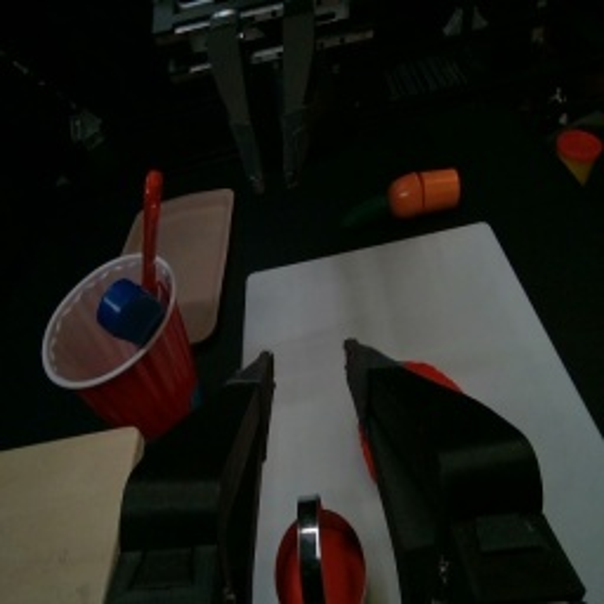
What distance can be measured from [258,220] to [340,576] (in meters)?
0.344

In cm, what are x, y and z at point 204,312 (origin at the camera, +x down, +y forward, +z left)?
(0.7, 41.5, 11.1)

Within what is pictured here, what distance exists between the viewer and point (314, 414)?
0.326m

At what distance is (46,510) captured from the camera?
0.196 meters

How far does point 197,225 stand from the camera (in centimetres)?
50.8

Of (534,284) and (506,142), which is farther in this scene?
(506,142)

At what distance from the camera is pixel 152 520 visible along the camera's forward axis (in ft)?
0.226

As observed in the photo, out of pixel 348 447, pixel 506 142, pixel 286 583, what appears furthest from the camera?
pixel 506 142

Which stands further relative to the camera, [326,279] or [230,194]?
[230,194]

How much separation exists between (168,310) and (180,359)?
36mm

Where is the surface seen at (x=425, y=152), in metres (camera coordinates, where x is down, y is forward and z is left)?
(-0.157, 0.504, -0.168)

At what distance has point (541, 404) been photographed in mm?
293

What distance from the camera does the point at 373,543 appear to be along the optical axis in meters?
0.263

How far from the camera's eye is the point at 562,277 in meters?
0.356

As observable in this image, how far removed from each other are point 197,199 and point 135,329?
338 millimetres

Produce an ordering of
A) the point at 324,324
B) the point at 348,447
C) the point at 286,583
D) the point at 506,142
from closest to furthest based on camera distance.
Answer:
the point at 286,583
the point at 348,447
the point at 324,324
the point at 506,142

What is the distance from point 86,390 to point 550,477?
1.081 ft

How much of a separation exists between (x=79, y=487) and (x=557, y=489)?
31.0cm

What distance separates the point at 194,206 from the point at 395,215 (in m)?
0.284

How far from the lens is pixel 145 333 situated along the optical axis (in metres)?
0.244

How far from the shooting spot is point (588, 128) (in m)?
0.701

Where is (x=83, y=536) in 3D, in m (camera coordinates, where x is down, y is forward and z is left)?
(0.088, 0.184, 0.110)
